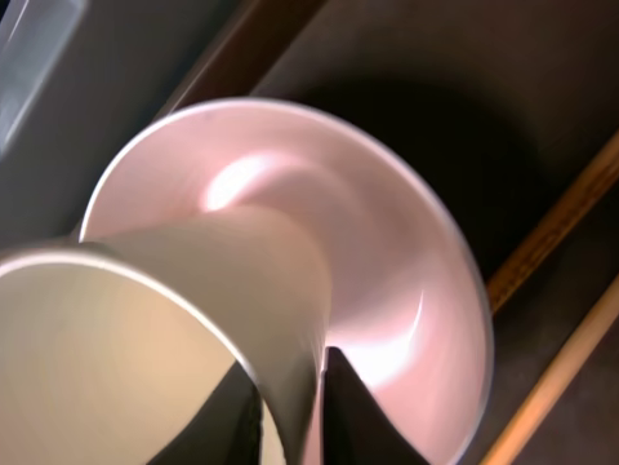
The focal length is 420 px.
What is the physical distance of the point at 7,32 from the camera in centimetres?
9.8

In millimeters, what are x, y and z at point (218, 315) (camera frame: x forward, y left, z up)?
(78, 17, -16)

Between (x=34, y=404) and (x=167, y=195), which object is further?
(x=167, y=195)

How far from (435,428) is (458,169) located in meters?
0.08

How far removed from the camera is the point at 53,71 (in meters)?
0.10

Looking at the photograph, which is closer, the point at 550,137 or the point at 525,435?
the point at 550,137

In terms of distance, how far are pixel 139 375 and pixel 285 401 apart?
66 millimetres

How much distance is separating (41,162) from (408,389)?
5.62 inches

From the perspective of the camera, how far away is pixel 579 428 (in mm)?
138

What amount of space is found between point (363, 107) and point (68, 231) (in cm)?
13.5

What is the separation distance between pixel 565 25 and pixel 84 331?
6.05 inches

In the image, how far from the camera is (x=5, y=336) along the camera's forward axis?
0.10m

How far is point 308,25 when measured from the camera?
133mm

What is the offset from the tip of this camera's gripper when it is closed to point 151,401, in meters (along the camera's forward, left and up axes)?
(0.030, 0.043, -0.017)

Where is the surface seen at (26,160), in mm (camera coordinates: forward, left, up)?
(124, 88, 22)

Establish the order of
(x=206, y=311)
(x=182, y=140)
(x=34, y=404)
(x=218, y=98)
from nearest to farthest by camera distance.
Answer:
(x=206, y=311) < (x=34, y=404) < (x=182, y=140) < (x=218, y=98)

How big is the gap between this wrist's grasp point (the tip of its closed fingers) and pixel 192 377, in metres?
0.05

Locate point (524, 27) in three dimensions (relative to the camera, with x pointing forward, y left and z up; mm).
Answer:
(117, -59, 56)

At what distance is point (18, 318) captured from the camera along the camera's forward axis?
96mm

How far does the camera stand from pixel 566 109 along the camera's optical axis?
118 mm

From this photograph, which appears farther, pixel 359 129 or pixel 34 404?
pixel 359 129

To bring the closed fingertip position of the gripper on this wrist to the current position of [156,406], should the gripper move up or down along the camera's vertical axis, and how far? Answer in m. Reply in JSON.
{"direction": "down", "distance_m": 0.018}

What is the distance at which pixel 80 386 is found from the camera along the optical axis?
0.11m

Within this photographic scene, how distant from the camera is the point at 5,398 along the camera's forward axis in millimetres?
97

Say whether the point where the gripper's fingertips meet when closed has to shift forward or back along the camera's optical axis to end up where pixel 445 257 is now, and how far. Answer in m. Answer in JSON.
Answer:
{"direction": "forward", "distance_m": 0.032}

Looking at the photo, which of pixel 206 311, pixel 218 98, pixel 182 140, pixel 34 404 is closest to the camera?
pixel 206 311

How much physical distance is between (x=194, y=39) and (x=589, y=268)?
0.14 metres
